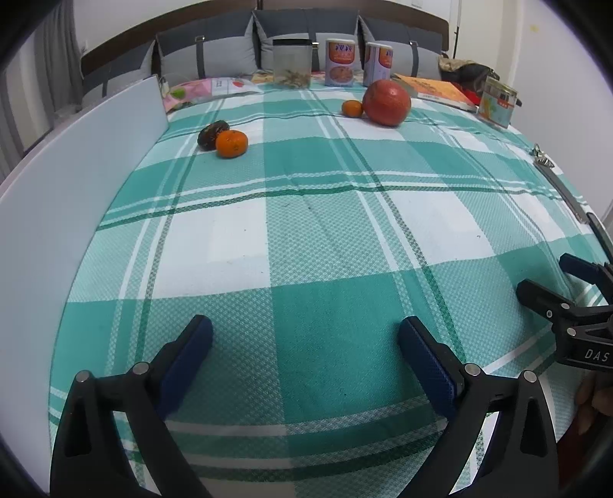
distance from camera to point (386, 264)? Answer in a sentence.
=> In this image, the depth of point (386, 264) is roughly 5.3 inches.
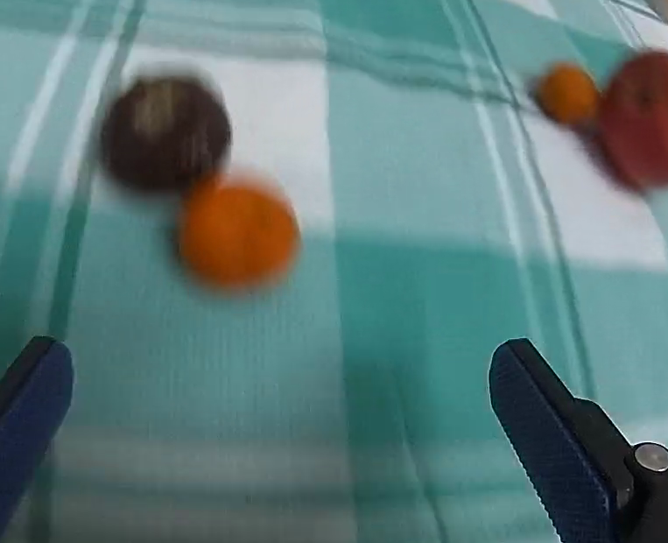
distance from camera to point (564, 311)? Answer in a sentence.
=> In this image, the depth of point (564, 311) is roughly 7.5 inches.
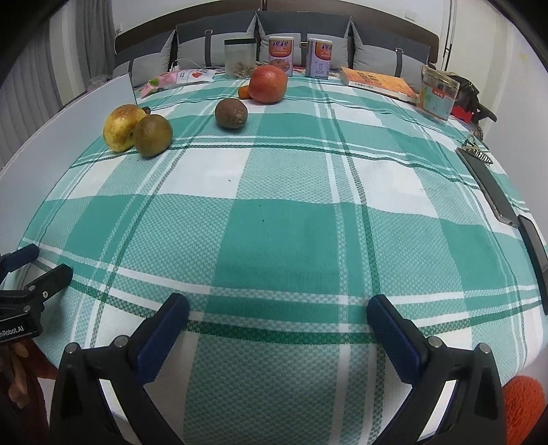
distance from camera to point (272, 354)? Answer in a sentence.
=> In this image, the depth of point (272, 354) is roughly 3.7 inches.
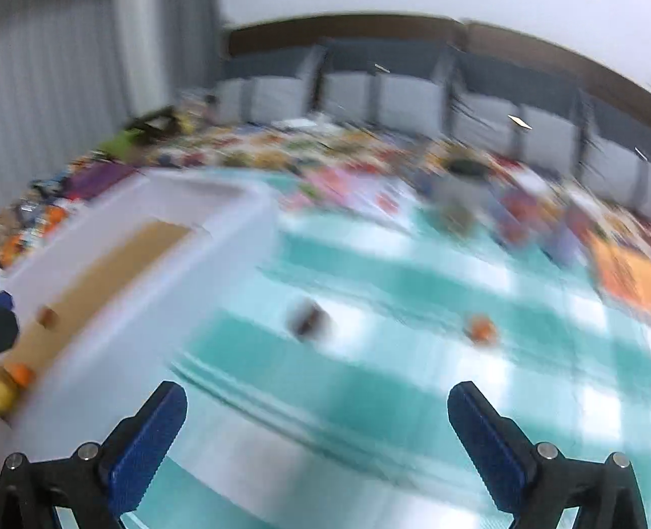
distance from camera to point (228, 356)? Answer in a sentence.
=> In this image, the depth of point (228, 356) is roughly 12.2 inches.
